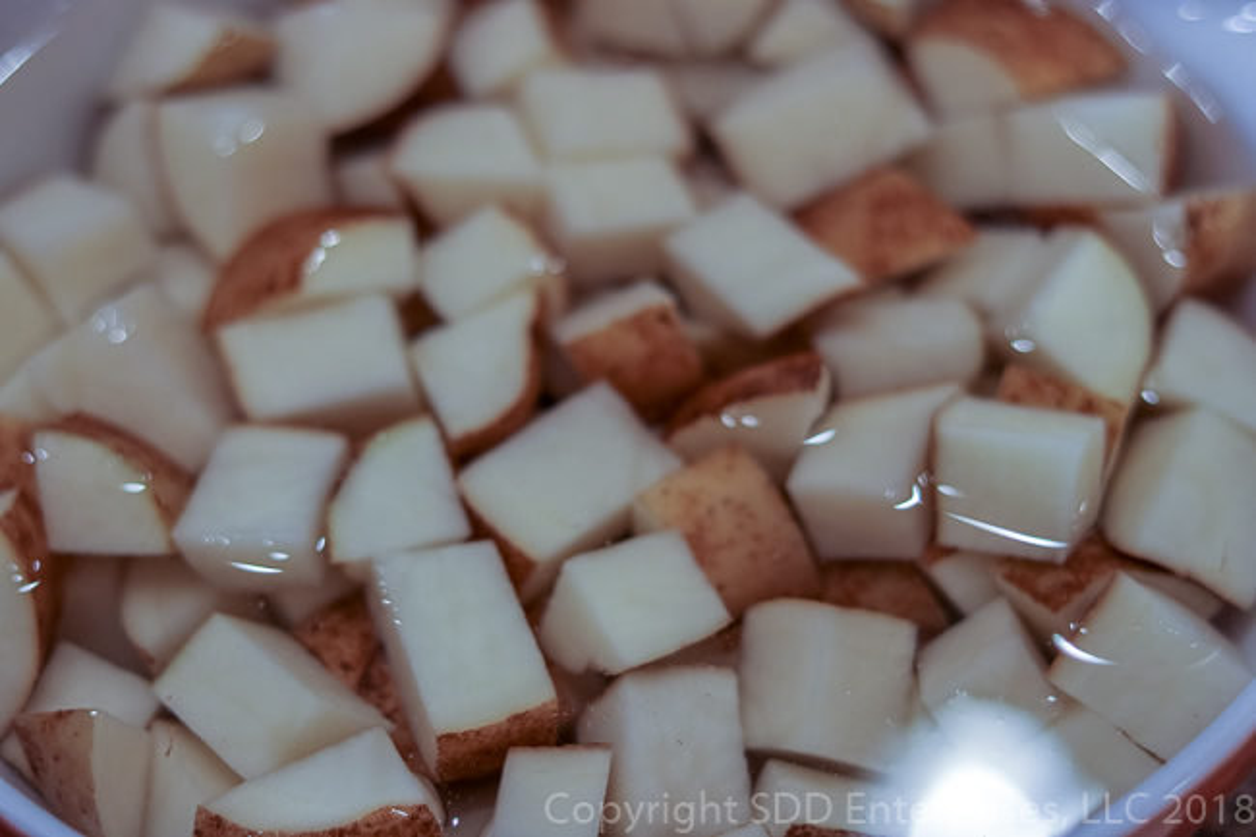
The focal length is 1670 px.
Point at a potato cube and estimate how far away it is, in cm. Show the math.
Pixel: (462, 658)
Edges: (422, 549), (501, 766)
Size in pixels = sqrt((501 - 422)^2 + (766 - 549)^2) = 231 px
Actual size ≈ 2.6 cm
Distance = focal length * actual size / size in pixels = 1670 * 2.6 / 231 = 18.8 cm
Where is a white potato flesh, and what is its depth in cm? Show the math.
Pixel: (259, 696)
Edges: (167, 667), (389, 725)
Size in pixels = sqrt((389 - 167)^2 + (725 - 667)^2) = 229 px
Actual size ≈ 2.6 cm
Distance = focal length * actual size / size in pixels = 1670 * 2.6 / 229 = 19.0 cm
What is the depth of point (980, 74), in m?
0.235
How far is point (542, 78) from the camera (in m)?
0.241
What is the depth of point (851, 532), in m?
0.205
